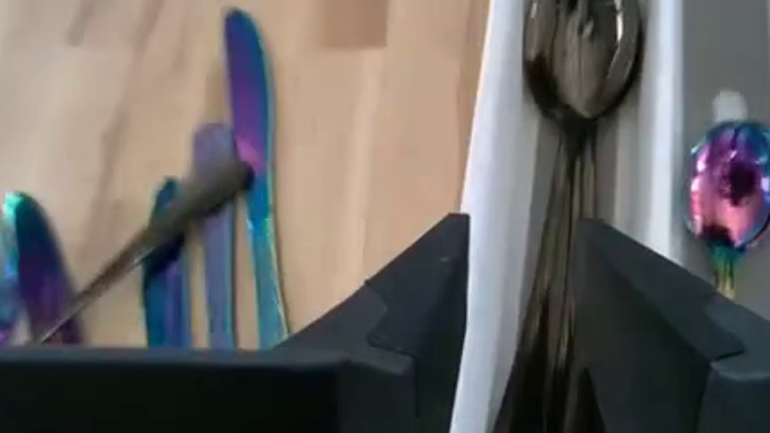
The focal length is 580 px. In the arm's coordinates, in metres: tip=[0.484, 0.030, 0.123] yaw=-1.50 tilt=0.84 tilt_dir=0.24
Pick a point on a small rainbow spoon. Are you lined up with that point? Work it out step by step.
Small rainbow spoon: pixel (731, 185)
Where the gripper would land if lowered straight down: (557, 335)
Offset right in the picture ≈ 0.063 m
Offset up in the picture ≈ 0.046 m
Picture right, in the arm's axes = (cos(yaw), sin(yaw)) = (cos(-1.50), sin(-1.50)) = (0.071, -0.997)
Picture up, in the arm's axes = (-sin(yaw), cos(yaw)) = (0.997, 0.071)
Move = offset right × picture right + offset up × picture up = 0.063 × (0.071, -0.997) + 0.046 × (0.997, 0.071) = (0.050, -0.060) m
Target = tip + move = (0.484, 0.030) + (0.050, -0.060) = (0.534, -0.030) m
Distance to move = √(0.050² + (-0.060)²) = 0.078 m
Lined up (within 0.02 m)? 0.078 ≥ 0.02, so no
